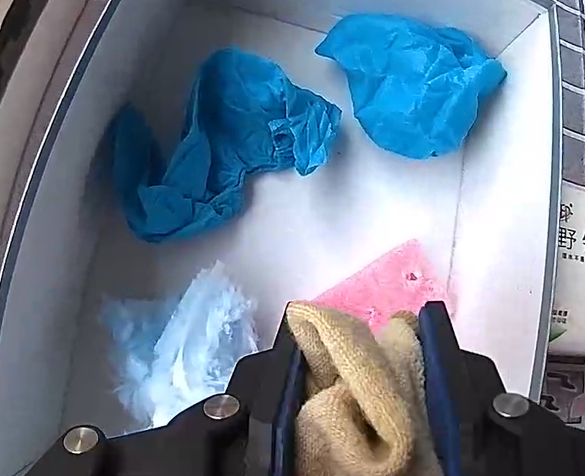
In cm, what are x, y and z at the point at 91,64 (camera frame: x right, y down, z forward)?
(-8.0, -6.4, 16.1)

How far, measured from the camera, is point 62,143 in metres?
0.160

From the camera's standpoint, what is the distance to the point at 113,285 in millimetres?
235

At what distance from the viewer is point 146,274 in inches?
9.39

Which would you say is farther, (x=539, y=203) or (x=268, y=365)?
(x=539, y=203)

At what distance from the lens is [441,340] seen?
0.327ft

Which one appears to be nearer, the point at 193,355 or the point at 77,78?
the point at 77,78

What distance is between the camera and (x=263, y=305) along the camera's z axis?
24.4 centimetres

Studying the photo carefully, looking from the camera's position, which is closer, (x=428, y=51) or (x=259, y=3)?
(x=428, y=51)

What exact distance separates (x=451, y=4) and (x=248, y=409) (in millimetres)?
229

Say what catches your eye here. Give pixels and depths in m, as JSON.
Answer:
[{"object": "pale bag", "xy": [192, 351], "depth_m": 0.193}, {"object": "pink sponge", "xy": [387, 282], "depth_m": 0.233}, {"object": "white box", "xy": [510, 166], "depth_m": 0.218}, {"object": "tan cloth", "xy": [356, 431], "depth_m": 0.077}]

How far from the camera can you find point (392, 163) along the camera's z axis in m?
0.268

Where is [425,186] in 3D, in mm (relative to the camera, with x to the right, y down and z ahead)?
(78, -30, 268)

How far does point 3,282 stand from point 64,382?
0.337 feet

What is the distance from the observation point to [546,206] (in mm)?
179

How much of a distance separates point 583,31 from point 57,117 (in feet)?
1.295

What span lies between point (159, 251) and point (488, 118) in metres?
0.199

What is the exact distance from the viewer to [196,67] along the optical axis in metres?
0.261
